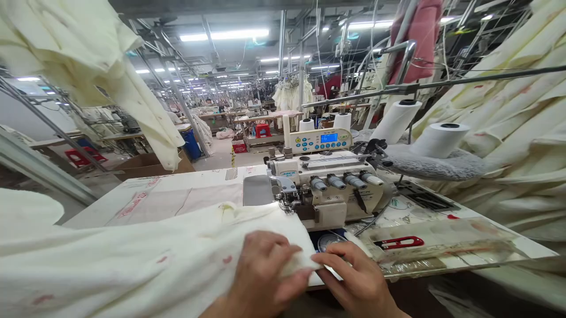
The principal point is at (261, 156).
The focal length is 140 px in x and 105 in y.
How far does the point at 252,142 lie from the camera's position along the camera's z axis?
3263mm

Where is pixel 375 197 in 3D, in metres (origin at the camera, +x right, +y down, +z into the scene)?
(0.263, 0.125, 0.320)

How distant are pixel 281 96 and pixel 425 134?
273.6 cm

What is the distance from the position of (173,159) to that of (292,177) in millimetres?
779

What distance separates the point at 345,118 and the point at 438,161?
0.290 meters

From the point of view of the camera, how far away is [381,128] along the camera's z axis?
0.446 m

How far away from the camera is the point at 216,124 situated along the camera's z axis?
4078mm

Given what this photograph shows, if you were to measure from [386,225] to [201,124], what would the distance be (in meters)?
2.746

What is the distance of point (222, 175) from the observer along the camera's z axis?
2.154 feet

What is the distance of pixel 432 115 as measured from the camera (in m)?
0.494

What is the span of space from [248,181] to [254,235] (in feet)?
0.745

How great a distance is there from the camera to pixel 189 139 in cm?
252.2

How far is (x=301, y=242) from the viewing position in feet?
0.751

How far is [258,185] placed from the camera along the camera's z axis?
0.414m

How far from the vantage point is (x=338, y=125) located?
50.4 centimetres

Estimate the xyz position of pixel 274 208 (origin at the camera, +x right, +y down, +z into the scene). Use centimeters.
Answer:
(2.6, 14.2, 29.1)

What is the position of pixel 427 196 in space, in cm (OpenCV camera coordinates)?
(51.2, 16.2, 42.5)
